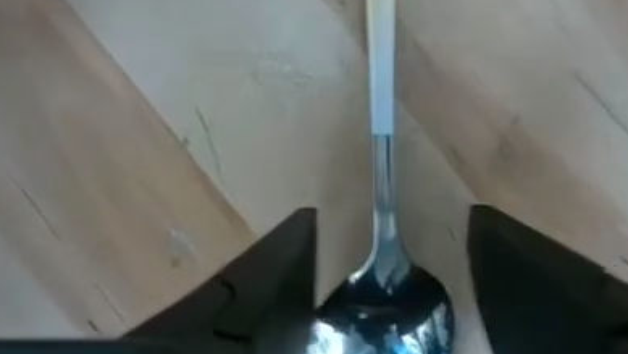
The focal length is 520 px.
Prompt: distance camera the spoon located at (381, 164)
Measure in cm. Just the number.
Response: 11.4

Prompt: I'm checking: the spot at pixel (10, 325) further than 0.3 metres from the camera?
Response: No.

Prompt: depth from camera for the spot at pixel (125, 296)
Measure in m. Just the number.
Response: 0.118

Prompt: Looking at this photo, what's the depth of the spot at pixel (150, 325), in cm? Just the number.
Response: 6.4

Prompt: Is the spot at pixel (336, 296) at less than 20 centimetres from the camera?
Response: Yes.

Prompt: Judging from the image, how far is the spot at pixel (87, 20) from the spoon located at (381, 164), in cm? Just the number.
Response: 7.0

